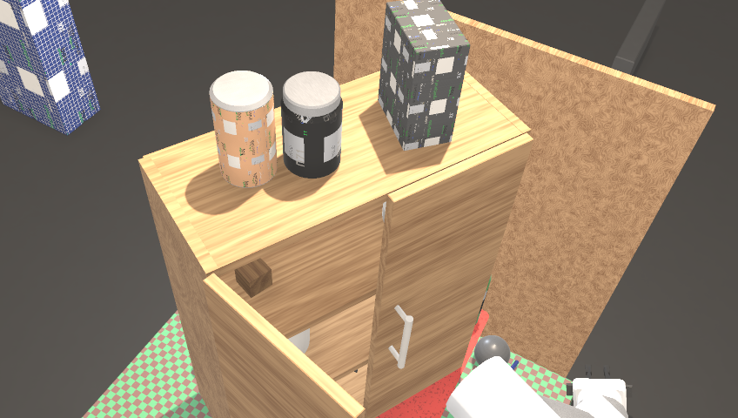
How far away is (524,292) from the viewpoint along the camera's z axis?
70.75 inches

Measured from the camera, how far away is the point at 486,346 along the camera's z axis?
1300 millimetres

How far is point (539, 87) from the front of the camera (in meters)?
1.372

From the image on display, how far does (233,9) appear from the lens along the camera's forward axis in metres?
3.297

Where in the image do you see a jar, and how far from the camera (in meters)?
(311, 124), 0.756 meters

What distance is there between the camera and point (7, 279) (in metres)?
2.244

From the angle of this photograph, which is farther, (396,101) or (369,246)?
(369,246)

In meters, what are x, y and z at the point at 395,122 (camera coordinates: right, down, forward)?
(0.033, -0.107, 0.873)

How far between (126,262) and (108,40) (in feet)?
4.073

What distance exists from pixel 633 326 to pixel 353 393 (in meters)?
1.320

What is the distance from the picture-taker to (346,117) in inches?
35.46

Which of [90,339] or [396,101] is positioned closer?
[396,101]

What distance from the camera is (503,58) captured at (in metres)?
1.369

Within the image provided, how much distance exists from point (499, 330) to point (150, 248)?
1.178 m

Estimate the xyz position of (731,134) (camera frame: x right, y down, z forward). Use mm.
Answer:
(1492, -306, 2912)

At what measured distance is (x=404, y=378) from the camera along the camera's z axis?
1.206m

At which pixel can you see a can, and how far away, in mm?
[244,128], 738 mm

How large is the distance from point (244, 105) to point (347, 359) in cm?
52.0

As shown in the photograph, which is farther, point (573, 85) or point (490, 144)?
point (573, 85)
